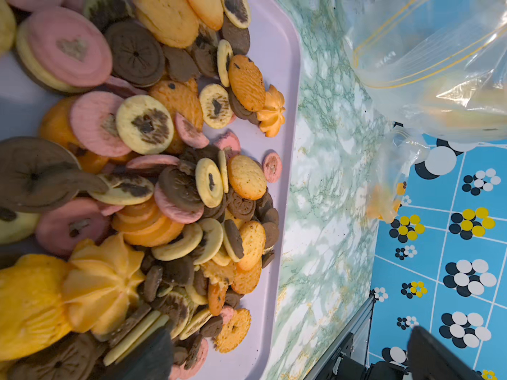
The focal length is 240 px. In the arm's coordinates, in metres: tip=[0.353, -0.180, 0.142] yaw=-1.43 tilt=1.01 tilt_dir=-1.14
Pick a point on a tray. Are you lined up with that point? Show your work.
Tray: pixel (1, 106)
Where the gripper would land, going straight down: (161, 276)
Offset right in the picture ≈ -0.042 m
Offset up in the picture ≈ 0.087 m
Picture right, in the arm's axes = (cos(yaw), sin(yaw)) = (cos(-1.43), sin(-1.43)) = (0.140, -0.990)
Picture up, in the arm's axes = (-sin(yaw), cos(yaw)) = (0.990, 0.140)
Move = offset right × picture right + offset up × picture up = -0.042 × (0.140, -0.990) + 0.087 × (0.990, 0.140) = (0.080, 0.054) m
Goal = tip + move = (0.353, -0.180) + (0.080, 0.054) = (0.433, -0.126) m
Length of the move = √(0.080² + 0.054²) = 0.097 m
Lined up (within 0.02 m)? 0.097 ≥ 0.02, so no
